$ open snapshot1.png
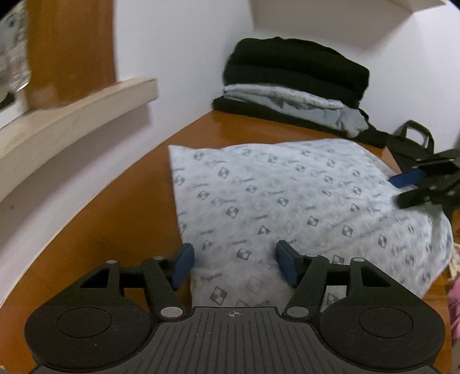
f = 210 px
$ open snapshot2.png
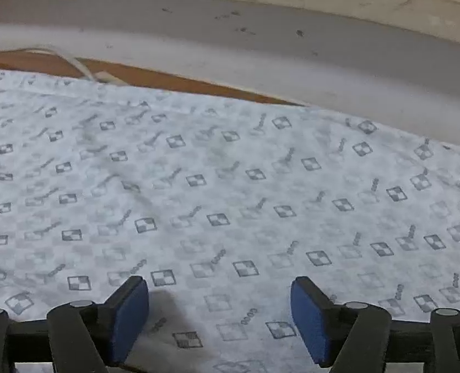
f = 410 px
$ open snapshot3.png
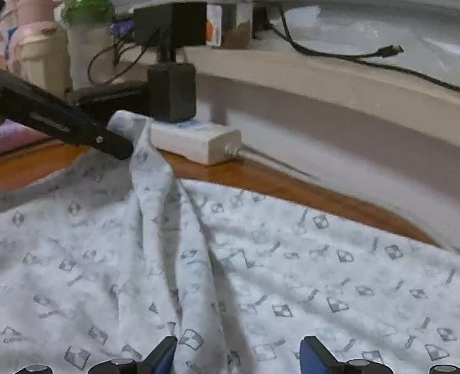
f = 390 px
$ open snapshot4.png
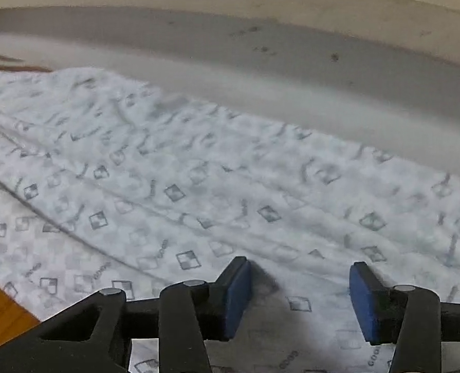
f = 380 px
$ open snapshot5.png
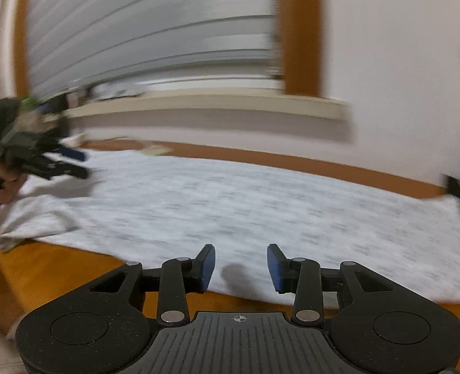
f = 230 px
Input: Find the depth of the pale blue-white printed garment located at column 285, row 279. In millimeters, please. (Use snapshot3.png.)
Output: ~208 mm.
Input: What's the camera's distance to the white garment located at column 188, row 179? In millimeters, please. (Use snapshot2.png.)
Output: ~234 mm.
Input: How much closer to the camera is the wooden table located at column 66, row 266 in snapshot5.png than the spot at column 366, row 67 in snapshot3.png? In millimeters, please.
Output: 123 mm.
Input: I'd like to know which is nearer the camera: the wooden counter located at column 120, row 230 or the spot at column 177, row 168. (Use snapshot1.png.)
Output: The wooden counter located at column 120, row 230.
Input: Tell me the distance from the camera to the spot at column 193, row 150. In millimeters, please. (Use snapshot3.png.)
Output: ~410 mm.
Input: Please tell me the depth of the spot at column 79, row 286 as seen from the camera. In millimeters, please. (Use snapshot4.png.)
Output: ~168 mm.
